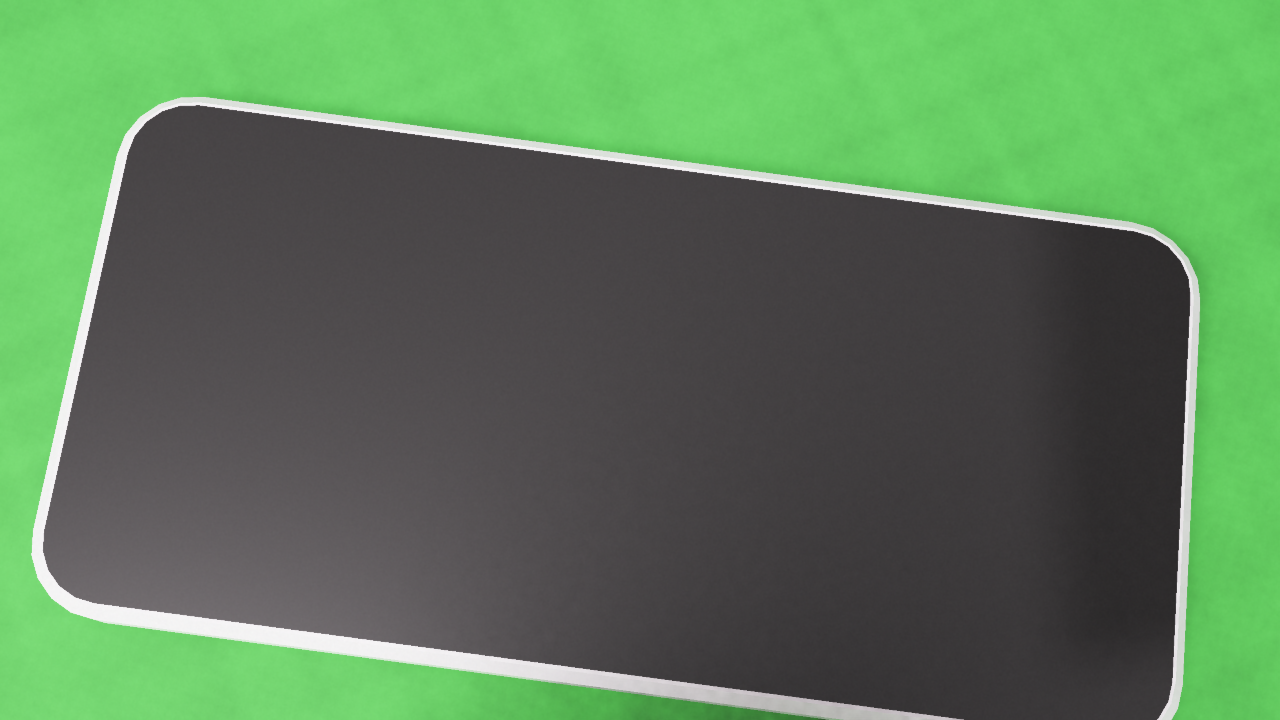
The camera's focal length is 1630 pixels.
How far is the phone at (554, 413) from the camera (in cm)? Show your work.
Real span ≈ 15.5 cm
Edges: (74, 349), (1190, 498)
Span in the image = sqrt((1190 - 74)^2 + (498 - 349)^2) = 1126 px
Distance = focal length * real span / span in the image = 1630 * 15.5 / 1126 = 22.4 cm
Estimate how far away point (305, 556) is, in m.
0.22
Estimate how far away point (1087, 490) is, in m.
0.23
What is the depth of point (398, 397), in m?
0.23
